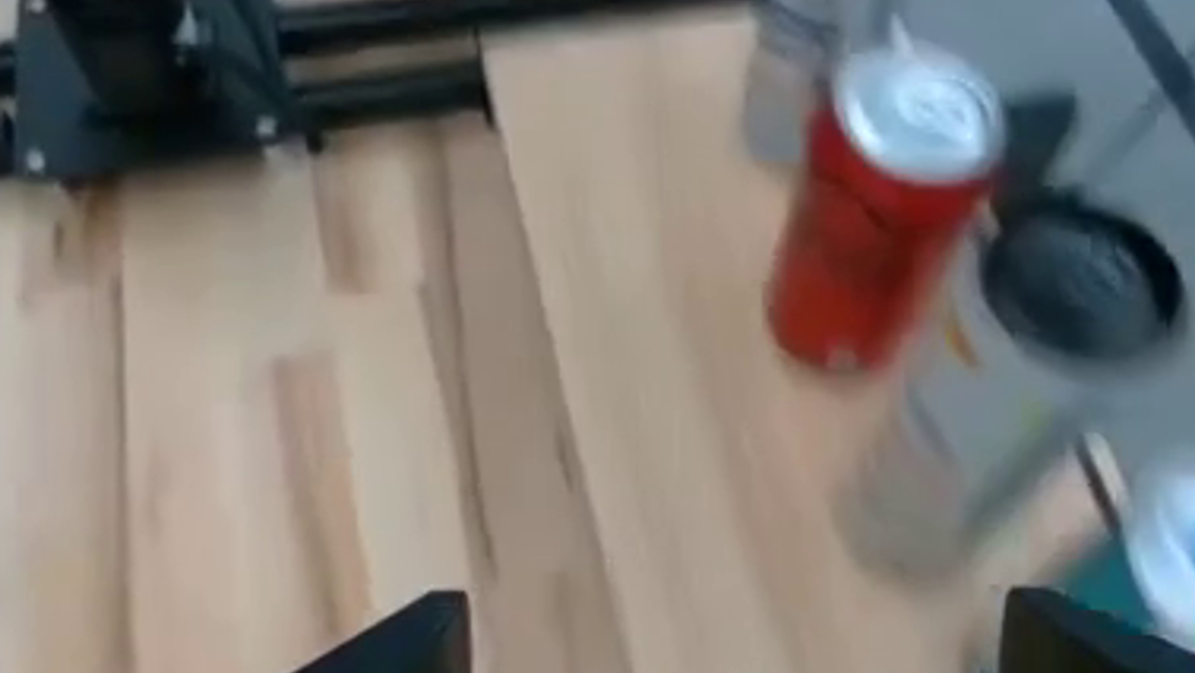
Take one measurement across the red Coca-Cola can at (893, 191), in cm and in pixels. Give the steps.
Actual size ~ 12.2 cm
Opposite edges: (848, 371), (929, 50)
Size in pixels = sqrt((929 - 848)**2 + (371 - 50)**2) = 331 px
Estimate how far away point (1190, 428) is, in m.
1.456
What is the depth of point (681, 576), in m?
0.384
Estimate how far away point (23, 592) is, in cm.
41.3
